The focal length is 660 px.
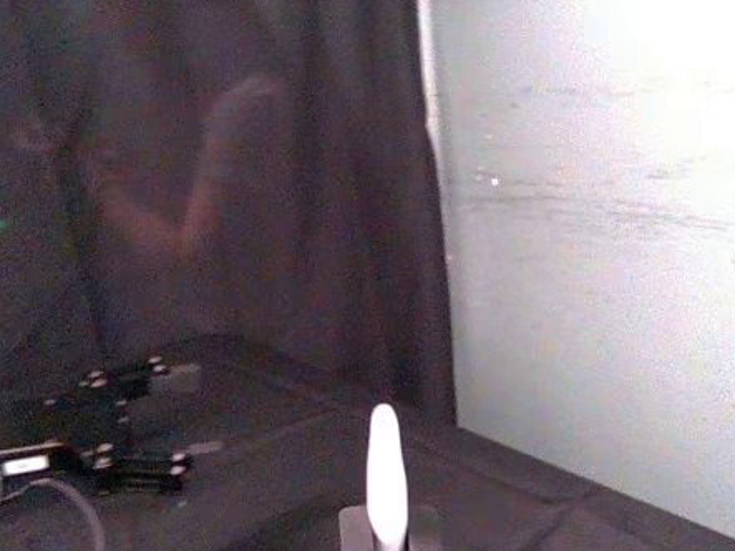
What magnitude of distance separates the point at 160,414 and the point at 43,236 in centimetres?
28.1

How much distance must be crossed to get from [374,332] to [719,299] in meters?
0.47

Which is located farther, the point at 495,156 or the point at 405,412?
the point at 495,156

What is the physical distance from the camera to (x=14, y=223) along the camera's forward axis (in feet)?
2.48

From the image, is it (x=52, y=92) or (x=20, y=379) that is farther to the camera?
(x=20, y=379)

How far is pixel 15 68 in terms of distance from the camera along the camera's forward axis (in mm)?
719

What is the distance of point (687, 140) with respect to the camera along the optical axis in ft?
2.25

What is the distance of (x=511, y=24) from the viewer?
808 millimetres

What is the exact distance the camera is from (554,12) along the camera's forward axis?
2.497 feet

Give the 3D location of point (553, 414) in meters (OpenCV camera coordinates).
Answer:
(0.253, 0.190, 0.899)

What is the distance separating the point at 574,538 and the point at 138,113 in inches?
26.54

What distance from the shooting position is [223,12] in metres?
0.82

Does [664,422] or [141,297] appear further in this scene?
[141,297]

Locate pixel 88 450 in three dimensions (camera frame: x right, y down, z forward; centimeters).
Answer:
(-16.4, 10.3, 37.6)

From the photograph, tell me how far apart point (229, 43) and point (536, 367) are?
59.1 centimetres

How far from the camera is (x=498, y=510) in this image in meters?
0.47

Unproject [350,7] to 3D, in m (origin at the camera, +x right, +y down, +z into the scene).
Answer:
(-0.023, -0.357, 0.871)

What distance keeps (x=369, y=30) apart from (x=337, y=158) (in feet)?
0.57

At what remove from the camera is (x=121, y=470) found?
374 mm

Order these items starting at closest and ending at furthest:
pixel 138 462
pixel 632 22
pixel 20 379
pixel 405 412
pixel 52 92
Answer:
pixel 138 462
pixel 405 412
pixel 632 22
pixel 52 92
pixel 20 379

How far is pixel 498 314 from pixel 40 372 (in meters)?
0.61

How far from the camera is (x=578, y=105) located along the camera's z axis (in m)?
0.77

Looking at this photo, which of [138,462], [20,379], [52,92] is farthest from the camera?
[20,379]
